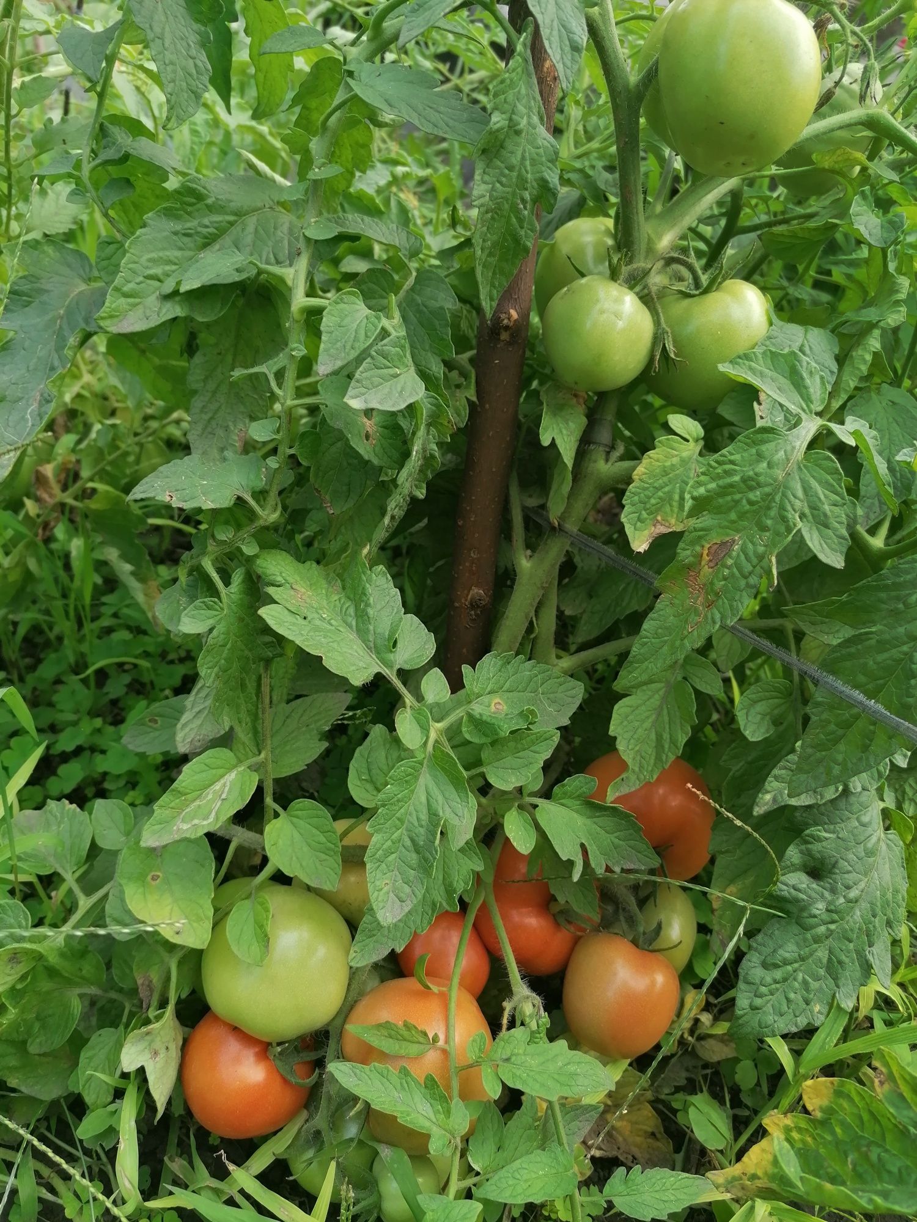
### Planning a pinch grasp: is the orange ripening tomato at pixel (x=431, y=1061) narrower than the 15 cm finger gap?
yes

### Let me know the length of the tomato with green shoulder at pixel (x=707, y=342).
6.5 cm

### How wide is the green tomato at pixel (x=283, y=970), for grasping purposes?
6.6 cm

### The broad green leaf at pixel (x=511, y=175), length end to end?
10.9 cm

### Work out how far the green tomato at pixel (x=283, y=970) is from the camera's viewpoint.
52.9 cm

